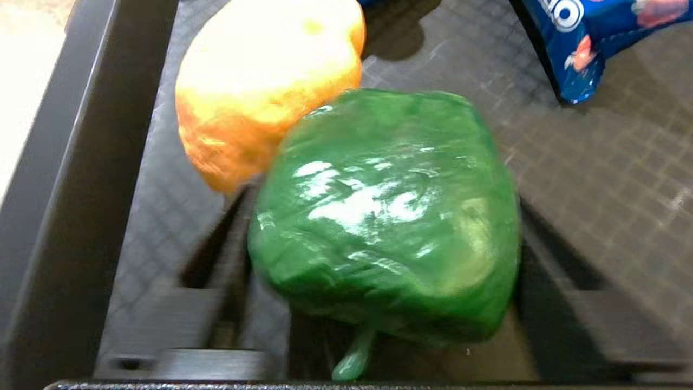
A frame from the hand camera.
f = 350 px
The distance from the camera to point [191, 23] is 234 mm.
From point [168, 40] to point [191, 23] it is 19 mm.
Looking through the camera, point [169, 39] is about 233 mm away.
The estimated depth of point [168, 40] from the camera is 232 mm.
